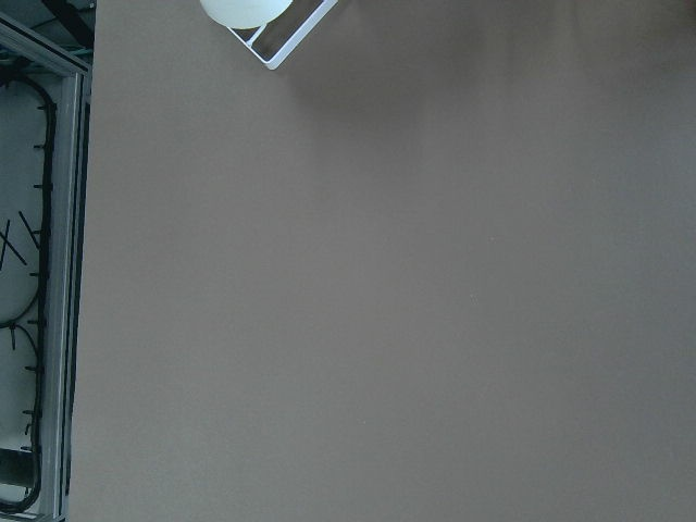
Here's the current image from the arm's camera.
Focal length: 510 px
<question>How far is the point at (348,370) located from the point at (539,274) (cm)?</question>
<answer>16.4</answer>
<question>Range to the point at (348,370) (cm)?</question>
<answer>40.1</answer>
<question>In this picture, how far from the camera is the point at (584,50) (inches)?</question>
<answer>14.7</answer>
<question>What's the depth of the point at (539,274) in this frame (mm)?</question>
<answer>378</answer>
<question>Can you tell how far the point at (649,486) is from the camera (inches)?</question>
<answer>14.4</answer>
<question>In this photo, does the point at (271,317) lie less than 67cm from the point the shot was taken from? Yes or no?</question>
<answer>yes</answer>
